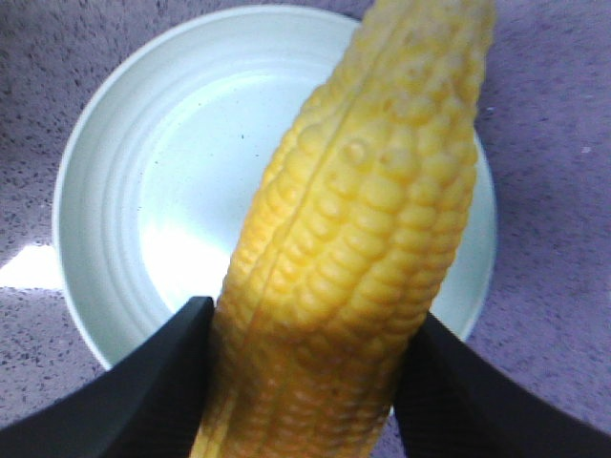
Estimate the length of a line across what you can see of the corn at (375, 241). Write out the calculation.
Real size ~ 4.3 cm
Opposite edges: (255, 197), (446, 267)
Size in the image = sqrt((446 - 255)**2 + (267 - 197)**2) = 203 px
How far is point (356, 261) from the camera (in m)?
0.088
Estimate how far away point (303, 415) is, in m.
0.098
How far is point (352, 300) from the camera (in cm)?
9.0
